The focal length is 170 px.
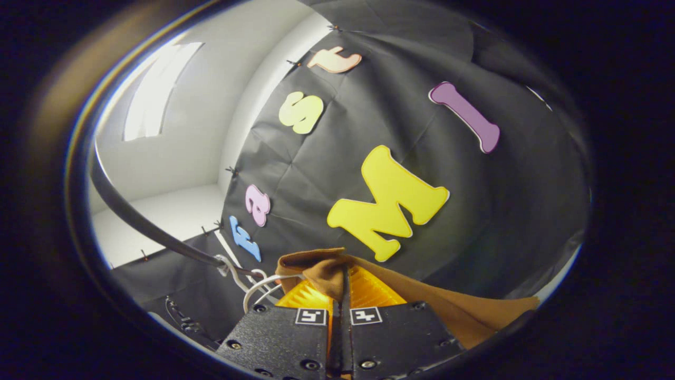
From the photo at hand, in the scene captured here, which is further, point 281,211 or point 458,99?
point 281,211

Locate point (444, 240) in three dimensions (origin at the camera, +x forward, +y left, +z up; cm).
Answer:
(44.0, -33.2, -16.5)

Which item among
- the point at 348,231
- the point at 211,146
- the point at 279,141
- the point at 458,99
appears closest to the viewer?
the point at 458,99

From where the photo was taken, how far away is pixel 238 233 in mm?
980

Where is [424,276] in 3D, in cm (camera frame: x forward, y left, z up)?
(48.3, -30.7, -33.5)

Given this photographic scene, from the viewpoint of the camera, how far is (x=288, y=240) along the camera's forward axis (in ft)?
2.508

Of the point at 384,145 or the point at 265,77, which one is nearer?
the point at 384,145

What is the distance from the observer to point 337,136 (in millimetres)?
599

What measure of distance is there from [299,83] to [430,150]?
0.726 m

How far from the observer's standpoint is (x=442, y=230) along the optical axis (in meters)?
0.441

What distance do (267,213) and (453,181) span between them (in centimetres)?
83.0

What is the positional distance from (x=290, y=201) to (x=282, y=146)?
0.296m

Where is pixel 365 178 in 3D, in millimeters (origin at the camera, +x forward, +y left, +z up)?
(545, -85, 57)

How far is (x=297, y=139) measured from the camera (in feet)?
2.310

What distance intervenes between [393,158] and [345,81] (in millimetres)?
430

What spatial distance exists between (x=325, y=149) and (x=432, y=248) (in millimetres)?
555

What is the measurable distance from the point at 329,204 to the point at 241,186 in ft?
2.126

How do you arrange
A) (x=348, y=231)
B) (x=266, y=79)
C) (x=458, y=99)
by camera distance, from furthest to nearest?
(x=266, y=79)
(x=348, y=231)
(x=458, y=99)

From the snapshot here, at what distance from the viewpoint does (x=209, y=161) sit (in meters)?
1.723

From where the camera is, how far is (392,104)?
46.9 centimetres

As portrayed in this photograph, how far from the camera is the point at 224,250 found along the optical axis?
1.022 metres

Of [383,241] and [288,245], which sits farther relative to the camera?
[288,245]

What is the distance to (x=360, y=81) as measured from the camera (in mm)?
521
